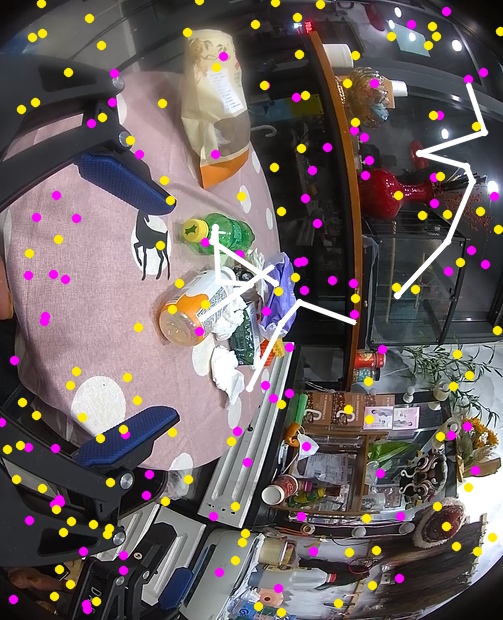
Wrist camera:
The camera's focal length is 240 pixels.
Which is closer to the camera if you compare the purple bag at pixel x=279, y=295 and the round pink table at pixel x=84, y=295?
round pink table

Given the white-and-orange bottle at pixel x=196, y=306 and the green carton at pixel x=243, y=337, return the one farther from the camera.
green carton

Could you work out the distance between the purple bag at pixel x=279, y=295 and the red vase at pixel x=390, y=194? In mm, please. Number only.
785

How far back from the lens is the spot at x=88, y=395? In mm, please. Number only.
175

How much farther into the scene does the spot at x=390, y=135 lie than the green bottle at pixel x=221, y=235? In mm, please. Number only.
1534

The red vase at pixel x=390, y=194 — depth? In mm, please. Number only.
759

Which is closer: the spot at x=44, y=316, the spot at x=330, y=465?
spot at x=44, y=316

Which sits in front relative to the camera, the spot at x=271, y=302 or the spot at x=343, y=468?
spot at x=271, y=302

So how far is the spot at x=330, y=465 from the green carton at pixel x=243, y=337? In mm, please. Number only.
748

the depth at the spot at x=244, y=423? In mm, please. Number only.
523

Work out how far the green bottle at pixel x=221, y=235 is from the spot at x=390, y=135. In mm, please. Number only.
3103

